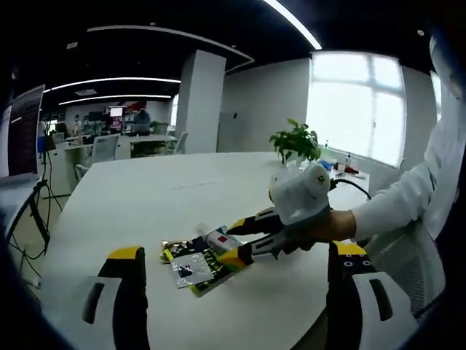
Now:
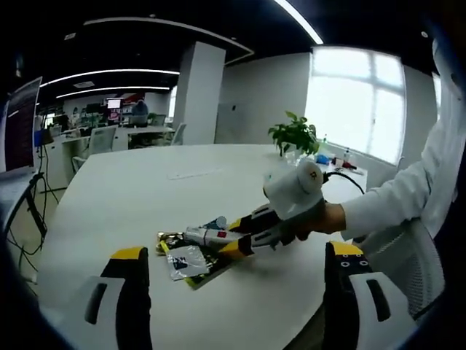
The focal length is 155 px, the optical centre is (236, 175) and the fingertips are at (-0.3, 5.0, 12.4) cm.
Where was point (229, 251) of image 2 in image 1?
[229, 259]
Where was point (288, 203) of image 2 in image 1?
[293, 208]
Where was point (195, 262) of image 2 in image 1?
[199, 270]
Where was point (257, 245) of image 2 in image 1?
[258, 252]
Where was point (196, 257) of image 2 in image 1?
[201, 265]
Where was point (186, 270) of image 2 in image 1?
[190, 277]
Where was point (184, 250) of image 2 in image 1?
[188, 258]
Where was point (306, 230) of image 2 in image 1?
[309, 238]
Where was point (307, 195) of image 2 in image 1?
[313, 200]
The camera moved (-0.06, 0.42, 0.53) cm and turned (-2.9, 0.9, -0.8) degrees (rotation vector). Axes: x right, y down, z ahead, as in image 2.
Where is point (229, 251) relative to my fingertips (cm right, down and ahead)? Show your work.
Match in image 1: (229, 259)
Lens distortion: too large to triangulate
Depth by eye: about 23.0 cm
Right of the camera: about -1.2 cm
Down from the camera: about 12.5 cm
Offset = (right, down, depth) - fingertips = (-1.2, 12.5, 23.0) - (-0.3, 5.0, 12.4) = (-0.9, 7.5, 10.6) cm
If I closed now, would that point be between the fingertips? no
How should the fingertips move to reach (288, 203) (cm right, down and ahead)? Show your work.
Match in image 1: (293, 208)
Lens distortion: small
Corrected for the turn = (293, 208) rotated by (2.9, -0.9, 0.8) degrees = (289, 200)
Shift in y = 200 - 203 = -3 px, too small to triangulate
Depth by eye: about 17.4 cm
Right of the camera: about 6.1 cm
Down from the camera: about 3.4 cm
Offset = (right, down, depth) - fingertips = (6.1, 3.4, 17.4) - (-0.3, 5.0, 12.4) = (6.4, -1.6, 5.0) cm
If I closed now, would that point be between the fingertips? no
